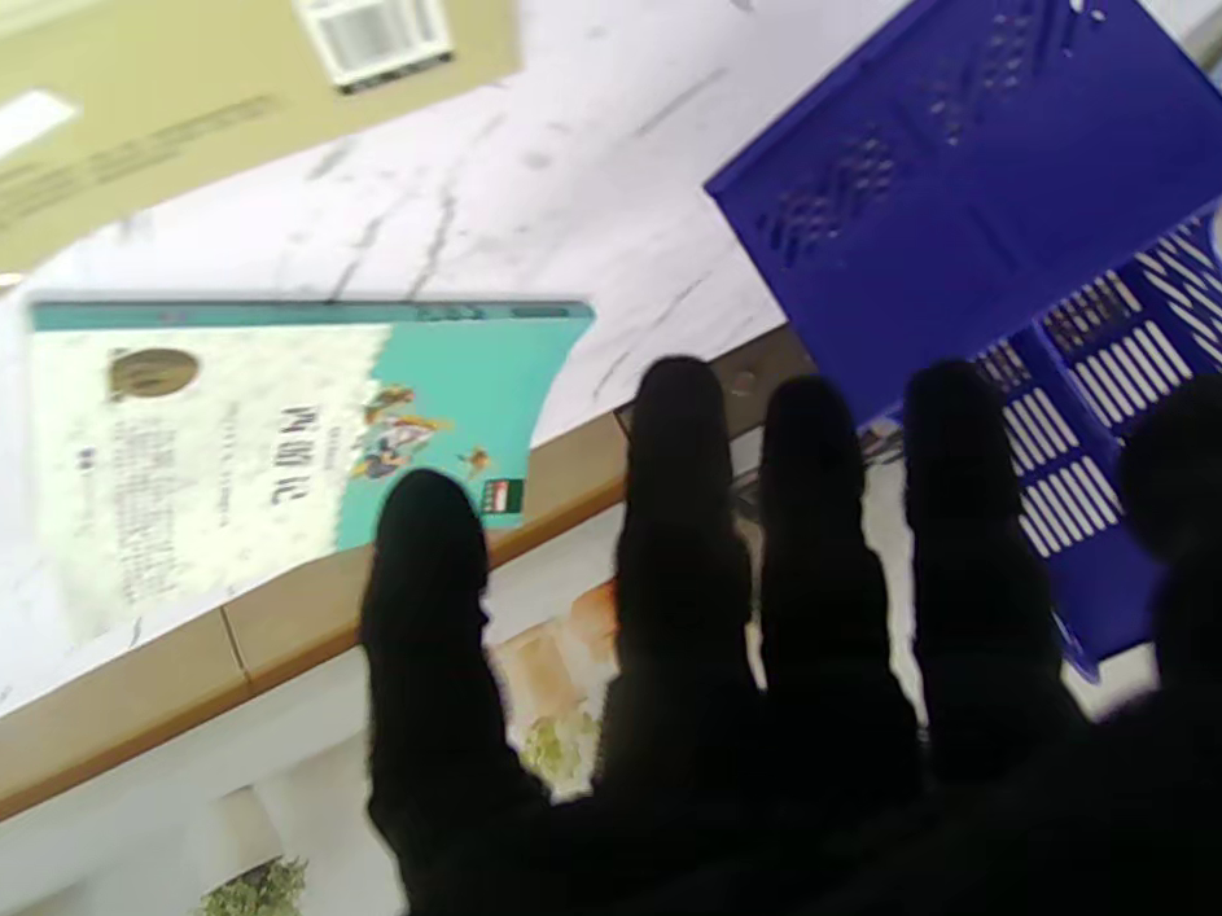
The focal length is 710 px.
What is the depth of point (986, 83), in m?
0.27
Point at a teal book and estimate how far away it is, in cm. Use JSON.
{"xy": [233, 419], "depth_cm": 29.1}
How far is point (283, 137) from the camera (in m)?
0.19
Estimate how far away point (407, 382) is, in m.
0.33
